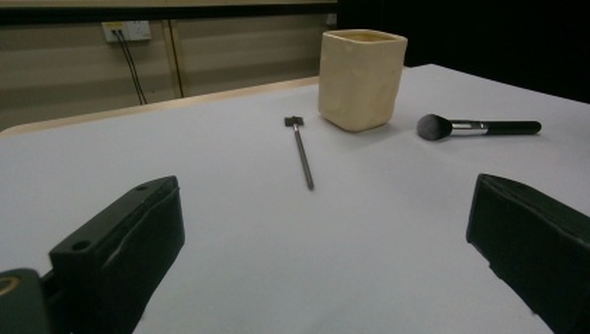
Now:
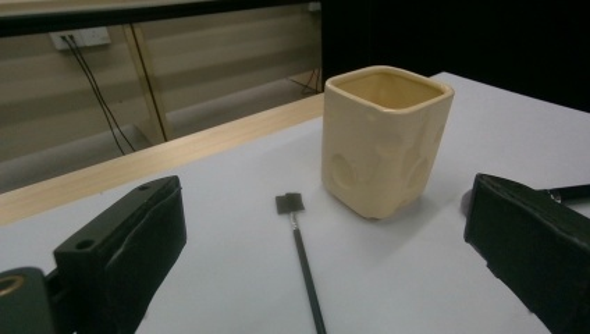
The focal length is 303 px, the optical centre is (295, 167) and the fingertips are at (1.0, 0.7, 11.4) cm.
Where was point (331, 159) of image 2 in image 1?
[324, 89]
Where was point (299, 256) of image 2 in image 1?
[297, 144]
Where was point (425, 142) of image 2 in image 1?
[385, 70]
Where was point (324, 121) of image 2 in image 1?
[320, 61]
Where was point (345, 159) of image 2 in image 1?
[333, 85]
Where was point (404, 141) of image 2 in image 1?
[370, 65]
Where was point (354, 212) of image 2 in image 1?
[339, 128]
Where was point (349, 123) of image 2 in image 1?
[336, 56]
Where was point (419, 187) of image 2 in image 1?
[385, 110]
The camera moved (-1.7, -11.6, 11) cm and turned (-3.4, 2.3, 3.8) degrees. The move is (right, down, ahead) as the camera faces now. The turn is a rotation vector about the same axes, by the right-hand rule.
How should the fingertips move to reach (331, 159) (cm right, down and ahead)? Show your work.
Same point in image 1: (324, 89)
Lens distortion: small
Without the rotation = (324, 89) rotated by (3.4, -2.3, -3.8) degrees = (306, 68)
Shift in y = 68 - 159 = -91 px
Pixels from centre = 68 - 167 = -99 px
Depth = (focal length × move down - pixels from centre × move ahead) / shift = (303 × (-11.6) - (-99) × 11) / (-91) = (-3514.8 - (-1089)) / (-91) = -2425.8 / (-91) = 26.7 cm
Right of the camera = (x - centre x) × depth / focal length = (331 - 295) × 26.7 / 303 = 3.2 cm
Down from the camera = (y - centre y) × depth / focal length = (159 - 167) × 26.7 / 303 = -0.7 cm
From the fingertips = (right, down, depth) - fingertips = (3.2, -0.7, 26.7) - (1.0, 0.7, 11.4) = (2.2, -1.4, 15.3) cm
Between the fingers? no
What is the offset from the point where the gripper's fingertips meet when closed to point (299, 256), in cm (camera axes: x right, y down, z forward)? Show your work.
Same point in image 1: (297, 144)
Lens distortion: small
Without the rotation = (297, 144) rotated by (3.4, -2.3, -3.8) degrees = (283, 126)
Shift in y = 126 - 256 = -130 px
Pixels from centre = 126 - 167 = -41 px
Depth = (focal length × move down - pixels from centre × move ahead) / shift = (303 × (-11.6) - (-41) × 11) / (-130) = (-3514.8 - (-451)) / (-130) = -3063.8 / (-130) = 23.6 cm
Right of the camera = (x - centre x) × depth / focal length = (299 - 295) × 23.6 / 303 = 0.3 cm
Down from the camera = (y - centre y) × depth / focal length = (256 - 167) × 23.6 / 303 = 6.9 cm
From the fingertips = (right, down, depth) - fingertips = (0.3, 6.9, 23.6) - (1.0, 0.7, 11.4) = (-0.7, 6.2, 12.2) cm
Between the fingers? no
